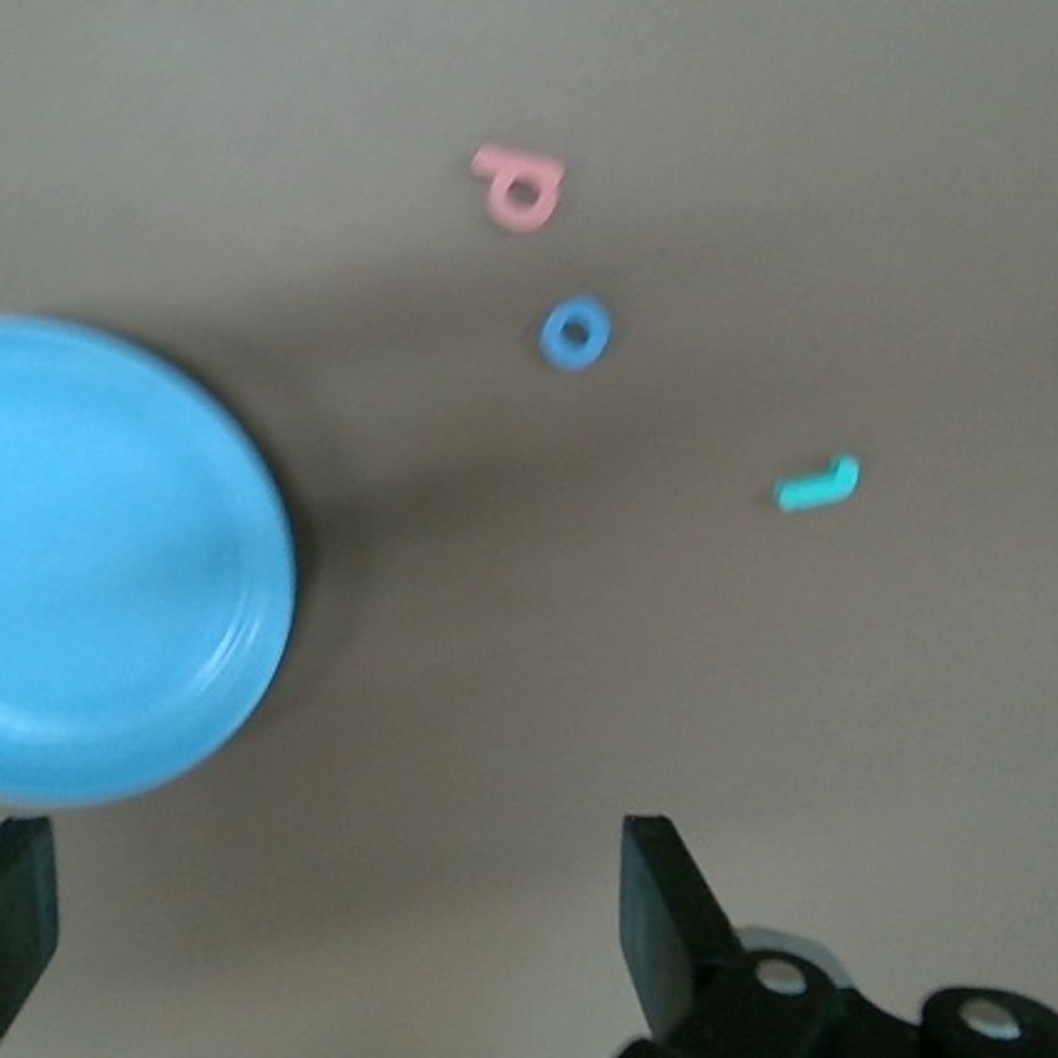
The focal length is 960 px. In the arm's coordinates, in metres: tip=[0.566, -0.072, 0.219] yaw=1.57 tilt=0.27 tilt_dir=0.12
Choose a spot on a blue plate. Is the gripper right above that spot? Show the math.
Blue plate: at (28, 556)
Going straight down, the gripper lands at: (353, 436)
Error right in the picture ≈ -0.129 m
Error up in the picture ≈ -0.041 m
Picture right, in the arm's axes = (cos(yaw), sin(yaw)) = (cos(1.57), sin(1.57)) = (0.001, 1.000)
Picture up, in the arm's axes = (-sin(yaw), cos(yaw)) = (-1.000, 0.001)
Move = error right * picture right + error up * picture up = -0.129 * (0.001, 1.000) + (-0.041) * (-1.000, 0.001) = (0.041, -0.129) m
Goal = tip + move = (0.566, -0.072) + (0.041, -0.129) = (0.607, -0.201) m
Distance to move = sqrt(0.041^2 + (-0.129)^2) = 0.135 m
Lined up (within 0.02 m)? 0.135 >= 0.02, so no
